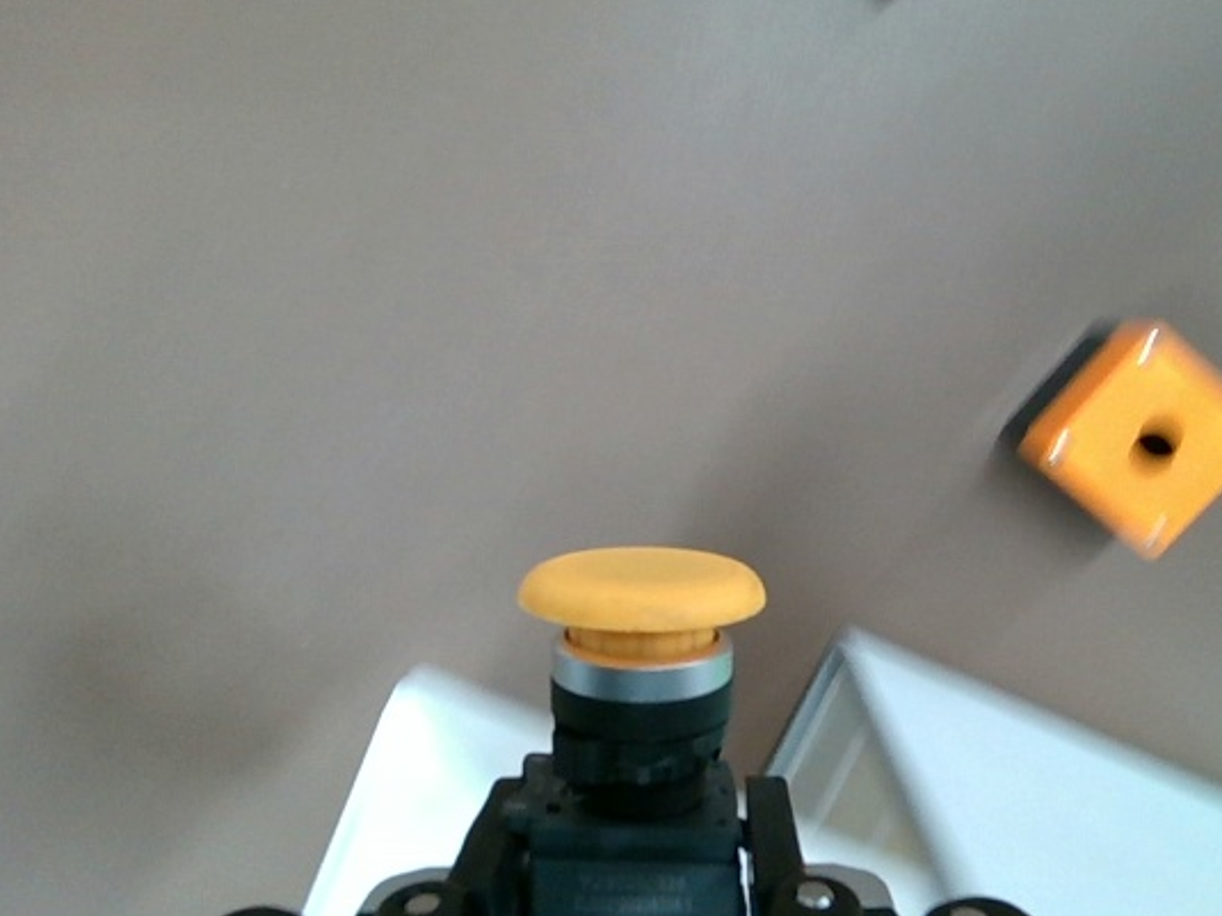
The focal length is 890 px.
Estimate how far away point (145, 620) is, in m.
0.50
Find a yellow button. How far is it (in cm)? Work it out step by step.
Pixel: (1145, 435)
Opposite edges: (1076, 374), (1214, 498)
Apparent span = √((1214 − 1076)² + (498 − 374)²) = 186 px
Actual span ≈ 8.6 cm
Distance = focal length × actual span / apparent span = 890 × 8.6 / 186 = 41.2 cm
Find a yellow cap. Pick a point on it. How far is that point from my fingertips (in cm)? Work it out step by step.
Where the fingertips would meet: pixel (639, 823), depth ≈ 16.4 cm
Yellow cap: pixel (629, 601), depth ≈ 14.0 cm
Forward = object depth − fingertip depth = 14.0 − 16.4 = -2.4 cm
Right of the fingertips ≈ 0.0 cm
Down from the fingertips ≈ -4.4 cm
Distance = √(forward² + right² + down²) = √((-2.4)² + 0.0² + (-4.4)²) = 5.0 cm
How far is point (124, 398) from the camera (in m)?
0.47
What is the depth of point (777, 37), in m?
0.42
